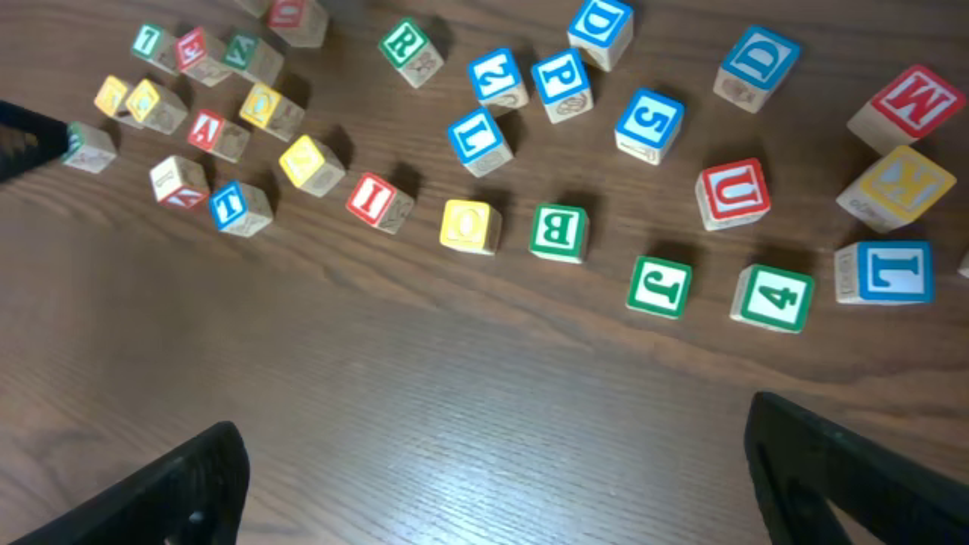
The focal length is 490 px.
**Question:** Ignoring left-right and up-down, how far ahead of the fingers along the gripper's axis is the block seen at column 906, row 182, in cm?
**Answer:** Along the gripper's pointing direction, the block seen at column 906, row 182 lies ahead of the fingertips by 16.9 centimetres.

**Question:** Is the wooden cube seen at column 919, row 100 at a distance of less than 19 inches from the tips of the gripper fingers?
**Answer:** Yes

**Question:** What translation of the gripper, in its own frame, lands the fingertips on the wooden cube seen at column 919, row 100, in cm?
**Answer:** Using the gripper's own axes, the move from the fingertips to the wooden cube seen at column 919, row 100 is 22.2 centimetres to the right, 4.7 centimetres up and 19.0 centimetres forward.

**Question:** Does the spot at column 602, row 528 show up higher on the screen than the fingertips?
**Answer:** No.

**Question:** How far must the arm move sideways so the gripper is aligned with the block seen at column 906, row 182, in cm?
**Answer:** The arm's lateral step to align the jaws with the block seen at column 906, row 182 is 21.2 centimetres to the right.

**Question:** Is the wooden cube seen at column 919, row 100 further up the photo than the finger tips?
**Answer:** Yes.

